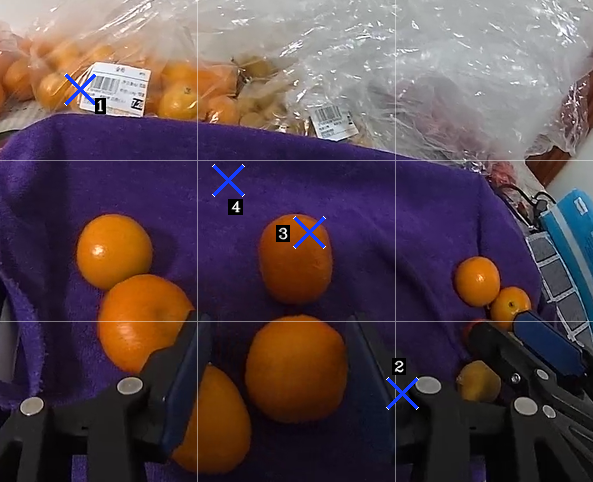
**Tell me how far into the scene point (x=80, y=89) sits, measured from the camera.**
About 19.2 centimetres.

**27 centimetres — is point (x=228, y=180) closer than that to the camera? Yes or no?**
Yes.

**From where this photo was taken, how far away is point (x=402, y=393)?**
About 7.5 centimetres.

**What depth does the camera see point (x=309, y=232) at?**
About 15.2 centimetres.

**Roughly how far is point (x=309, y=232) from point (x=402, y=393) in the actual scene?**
About 9.0 centimetres.

